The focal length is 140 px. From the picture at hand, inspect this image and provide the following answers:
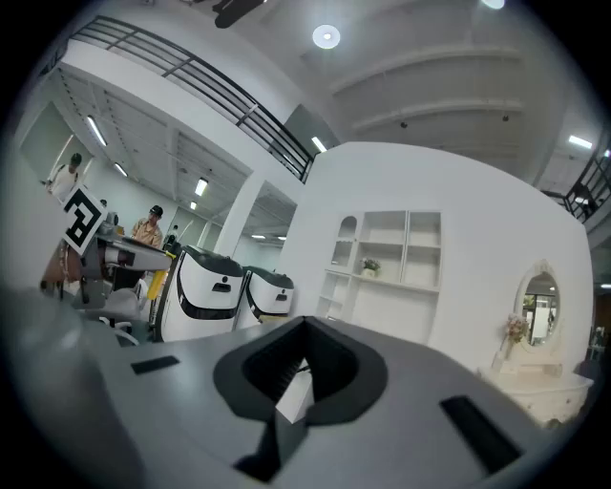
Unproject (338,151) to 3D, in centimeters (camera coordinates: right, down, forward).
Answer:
(63.1, -187.2, 251.6)

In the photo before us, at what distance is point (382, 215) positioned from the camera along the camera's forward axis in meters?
1.28

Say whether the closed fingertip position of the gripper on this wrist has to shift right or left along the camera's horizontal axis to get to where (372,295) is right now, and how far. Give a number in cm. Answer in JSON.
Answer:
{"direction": "right", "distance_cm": 63.4}

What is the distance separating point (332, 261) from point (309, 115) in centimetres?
433.6

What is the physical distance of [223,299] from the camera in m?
1.06

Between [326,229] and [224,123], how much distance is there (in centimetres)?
216.9

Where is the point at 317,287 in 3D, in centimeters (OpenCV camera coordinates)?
(13.0, 50.7, 169.6)

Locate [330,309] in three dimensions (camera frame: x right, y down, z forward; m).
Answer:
(0.262, 0.703, 1.468)

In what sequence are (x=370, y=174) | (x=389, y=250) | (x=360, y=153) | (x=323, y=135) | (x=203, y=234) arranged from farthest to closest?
(x=203, y=234) → (x=323, y=135) → (x=360, y=153) → (x=370, y=174) → (x=389, y=250)

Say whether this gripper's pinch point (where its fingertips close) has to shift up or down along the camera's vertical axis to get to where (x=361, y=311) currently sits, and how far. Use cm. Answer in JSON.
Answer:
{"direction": "down", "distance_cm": 58.6}

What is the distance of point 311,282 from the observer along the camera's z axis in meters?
1.79

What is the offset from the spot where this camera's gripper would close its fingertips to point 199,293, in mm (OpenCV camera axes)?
(-796, 308, 784)

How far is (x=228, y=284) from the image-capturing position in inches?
43.04

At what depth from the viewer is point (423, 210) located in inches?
39.00

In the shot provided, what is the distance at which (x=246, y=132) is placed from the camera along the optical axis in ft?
6.56

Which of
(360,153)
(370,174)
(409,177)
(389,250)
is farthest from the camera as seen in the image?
(360,153)

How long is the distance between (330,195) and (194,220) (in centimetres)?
677.5

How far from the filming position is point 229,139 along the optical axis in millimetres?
1636

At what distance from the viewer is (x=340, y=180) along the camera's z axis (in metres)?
2.13

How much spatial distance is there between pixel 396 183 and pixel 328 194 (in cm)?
103.0

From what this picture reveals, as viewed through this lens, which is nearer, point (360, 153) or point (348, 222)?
point (348, 222)

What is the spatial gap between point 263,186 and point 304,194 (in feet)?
2.53

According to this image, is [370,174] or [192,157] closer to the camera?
[370,174]

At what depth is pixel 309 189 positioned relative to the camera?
2608 millimetres

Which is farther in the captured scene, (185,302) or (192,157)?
(192,157)

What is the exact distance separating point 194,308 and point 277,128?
10.940 ft

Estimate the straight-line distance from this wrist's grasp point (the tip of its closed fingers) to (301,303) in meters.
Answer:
1.80
